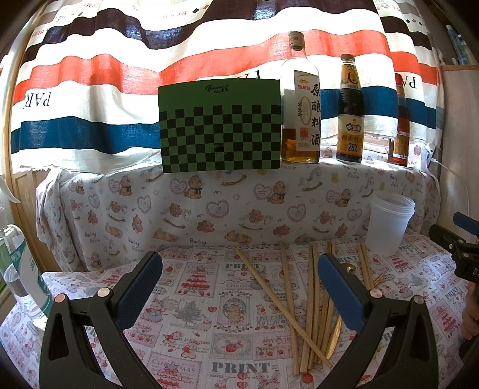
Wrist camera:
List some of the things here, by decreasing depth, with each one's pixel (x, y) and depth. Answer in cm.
clear glass bottle: [351, 102], 28.0 cm
clear glass bottle: [300, 88], 24.7 cm
green checkered box: [220, 124], 23.5 cm
white plastic cup: [391, 213], 22.5 cm
wooden chopstick: [290, 301], 19.9 cm
wooden chopstick: [368, 284], 19.6 cm
wooden chopstick: [317, 309], 17.6 cm
wooden chopstick: [290, 318], 17.1 cm
wooden chopstick: [306, 349], 12.8 cm
gold spoon: [332, 343], 12.8 cm

